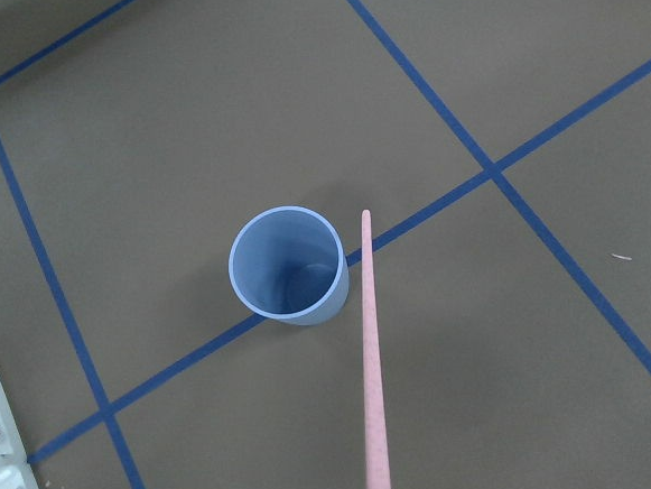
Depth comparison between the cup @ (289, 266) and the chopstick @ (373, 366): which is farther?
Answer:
the cup
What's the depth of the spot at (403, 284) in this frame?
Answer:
43 centimetres
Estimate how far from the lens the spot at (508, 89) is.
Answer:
47 centimetres
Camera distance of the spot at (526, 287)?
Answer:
41 centimetres
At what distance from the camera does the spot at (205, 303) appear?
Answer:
46 centimetres
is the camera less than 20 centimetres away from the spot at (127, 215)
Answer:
no
